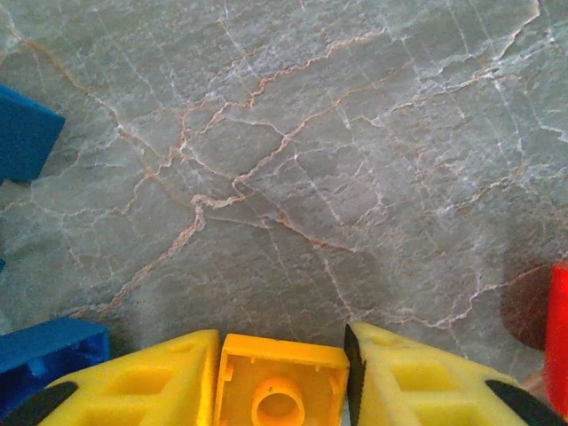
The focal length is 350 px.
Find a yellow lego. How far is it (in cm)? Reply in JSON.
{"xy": [275, 382], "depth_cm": 8.6}
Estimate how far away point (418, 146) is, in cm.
9.5
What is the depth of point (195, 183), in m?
0.095
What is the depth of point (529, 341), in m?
0.099
